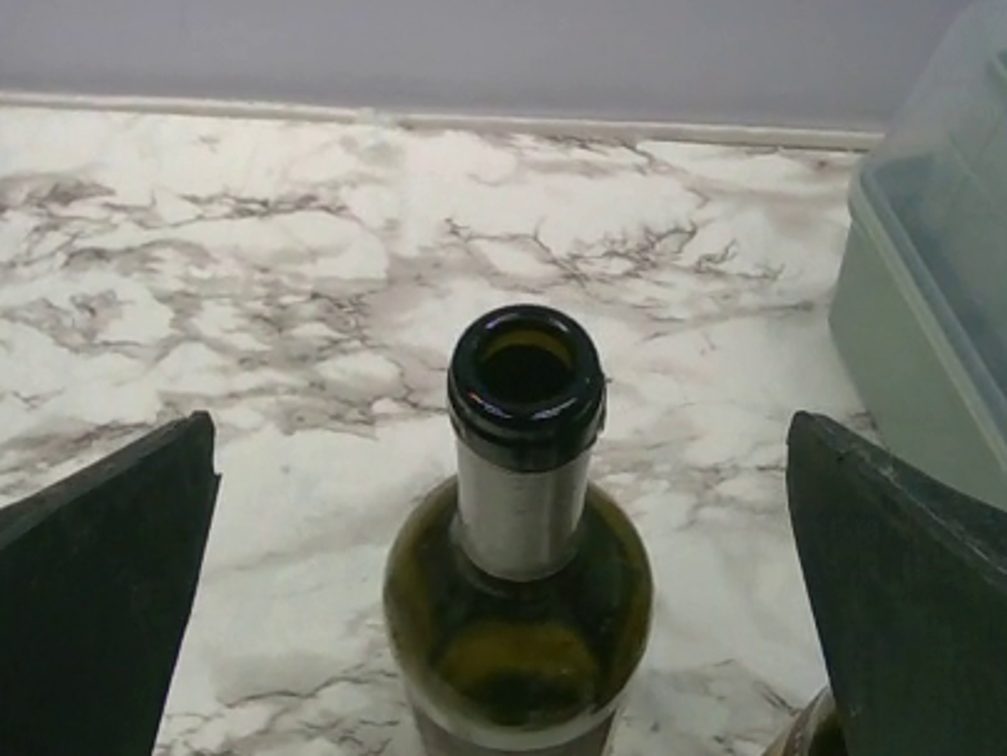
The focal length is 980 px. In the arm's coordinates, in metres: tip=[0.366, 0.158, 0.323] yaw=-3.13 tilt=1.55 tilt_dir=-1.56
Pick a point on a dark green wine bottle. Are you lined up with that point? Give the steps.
Dark green wine bottle: at (518, 583)
Where the gripper would land if it went straight down: (507, 698)
Offset right in the image: about 0.003 m
Offset up in the image: about 0.016 m
Image right, in the arm's axes = (cos(yaw), sin(yaw)) = (cos(-3.13), sin(-3.13)) = (-1.000, -0.012)
Image up, in the arm's axes = (-sin(yaw), cos(yaw)) = (0.012, -1.000)
Move = offset right * image right + offset up * image up = 0.003 * (-1.000, -0.012) + 0.016 * (0.012, -1.000) = (-0.003, -0.016) m
Goal = tip + move = (0.366, 0.158) + (-0.003, -0.016) = (0.363, 0.142) m
Length of the move = sqrt((-0.003)^2 + (-0.016)^2) = 0.016 m
Lined up (within 0.02 m)? 0.016 < 0.02, so yes
